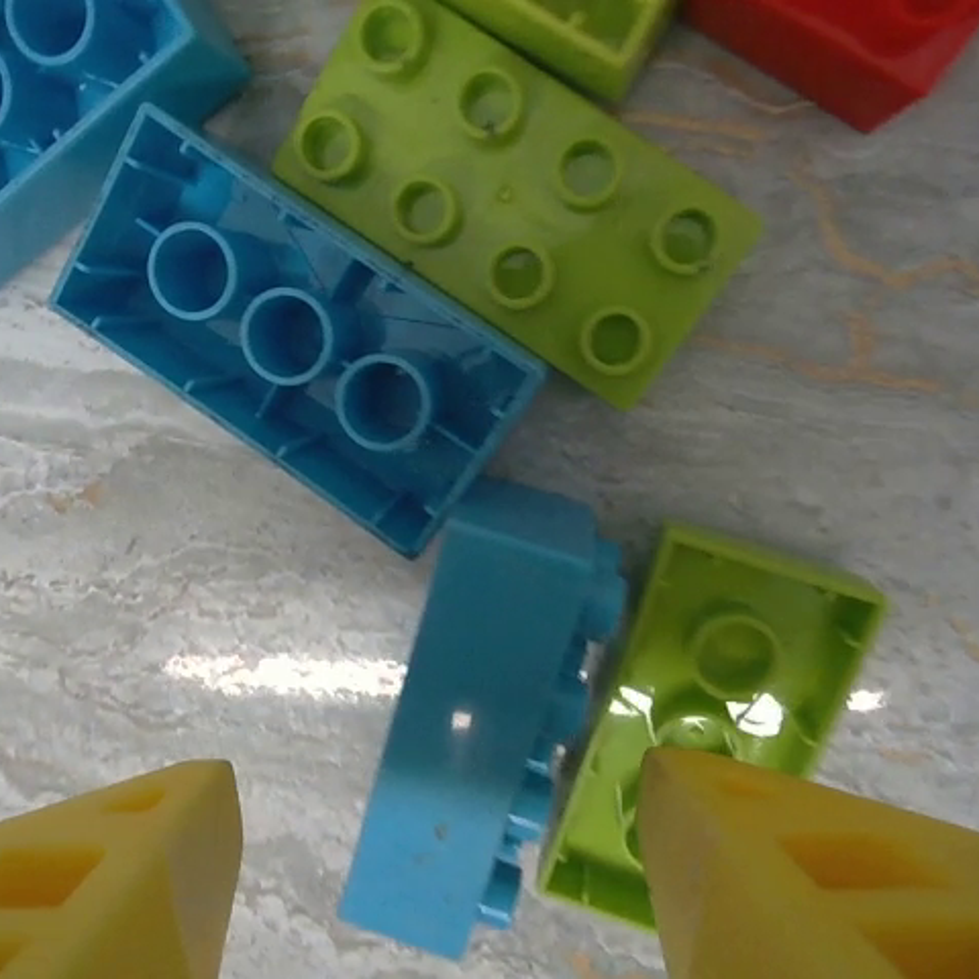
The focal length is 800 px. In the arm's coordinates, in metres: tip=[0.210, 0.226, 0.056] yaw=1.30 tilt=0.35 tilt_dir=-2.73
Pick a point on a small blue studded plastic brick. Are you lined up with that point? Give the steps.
Small blue studded plastic brick: pixel (478, 714)
Spot straight below the gripper: (458, 741)
Error right in the image ≈ 0.003 m
Error up in the image ≈ 0.004 m
Image right, in the arm's axes = (cos(yaw), sin(yaw)) = (cos(1.30), sin(1.30)) = (0.267, 0.964)
Image up, in the arm's axes = (-sin(yaw), cos(yaw)) = (-0.964, 0.267)
Move = error right × image right + error up × image up = 0.003 × (0.267, 0.964) + 0.004 × (-0.964, 0.267) = (-0.003, 0.004) m
New position = tip + move = (0.210, 0.226) + (-0.003, 0.004) = (0.207, 0.230) m
Distance to move = √((-0.003)² + 0.004²) = 0.005 m
Lined up (within 0.02 m)? 0.005 < 0.02, so yes
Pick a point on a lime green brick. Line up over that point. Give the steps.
Lime green brick: pixel (712, 694)
Spot straight below the gripper: (458, 741)
Error right in the image ≈ 0.034 m
Error up in the image ≈ -0.001 m
Image right, in the arm's axes = (cos(yaw), sin(yaw)) = (cos(1.30), sin(1.30)) = (0.267, 0.964)
Image up, in the arm's axes = (-sin(yaw), cos(yaw)) = (-0.964, 0.267)
Move = error right × image right + error up × image up = 0.034 × (0.267, 0.964) + (-0.001) × (-0.964, 0.267) = (0.010, 0.033) m
New position = tip + move = (0.210, 0.226) + (0.010, 0.033) = (0.220, 0.259) m
Distance to move = √(0.010² + 0.033²) = 0.034 m
Lined up before the move (within 0.02 m)? 0.034 ≥ 0.02, so no
